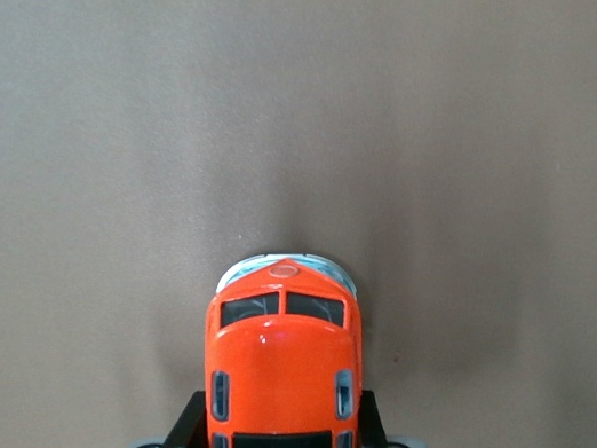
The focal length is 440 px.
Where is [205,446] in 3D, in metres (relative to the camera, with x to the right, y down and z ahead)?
(-0.031, 0.073, 0.143)

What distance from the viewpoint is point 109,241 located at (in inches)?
6.75

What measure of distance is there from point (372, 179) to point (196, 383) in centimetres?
10.6

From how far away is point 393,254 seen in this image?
0.170 meters

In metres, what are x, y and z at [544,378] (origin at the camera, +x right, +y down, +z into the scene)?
(0.099, 0.062, 0.171)

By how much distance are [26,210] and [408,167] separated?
0.146m

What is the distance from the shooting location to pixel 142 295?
0.172 meters

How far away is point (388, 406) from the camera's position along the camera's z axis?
6.81 inches

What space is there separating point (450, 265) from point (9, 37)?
0.185 meters

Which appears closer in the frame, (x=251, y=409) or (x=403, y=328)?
(x=251, y=409)

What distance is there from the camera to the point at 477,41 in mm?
164

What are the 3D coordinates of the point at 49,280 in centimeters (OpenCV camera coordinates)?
(-9.7, 2.2, 17.3)

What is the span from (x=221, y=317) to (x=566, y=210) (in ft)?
0.446

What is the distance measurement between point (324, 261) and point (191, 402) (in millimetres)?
66

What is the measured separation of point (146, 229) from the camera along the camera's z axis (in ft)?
0.561

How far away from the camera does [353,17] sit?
16.5 cm

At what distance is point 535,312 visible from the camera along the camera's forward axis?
170 mm

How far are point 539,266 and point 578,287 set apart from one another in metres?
0.018

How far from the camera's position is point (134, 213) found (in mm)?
171

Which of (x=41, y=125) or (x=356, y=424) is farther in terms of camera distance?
(x=41, y=125)

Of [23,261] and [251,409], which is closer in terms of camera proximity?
[251,409]
